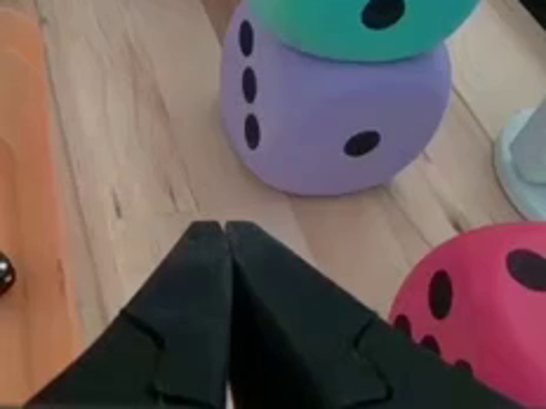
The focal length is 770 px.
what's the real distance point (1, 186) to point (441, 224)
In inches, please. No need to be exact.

Around 8 inches

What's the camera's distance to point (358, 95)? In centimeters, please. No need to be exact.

Around 32 centimeters

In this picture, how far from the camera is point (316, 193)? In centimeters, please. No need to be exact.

Around 37 centimeters

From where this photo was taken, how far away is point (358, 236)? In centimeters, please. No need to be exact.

Around 37 centimeters

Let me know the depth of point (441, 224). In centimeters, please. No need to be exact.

Around 39 centimeters

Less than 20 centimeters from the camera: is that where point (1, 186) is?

No

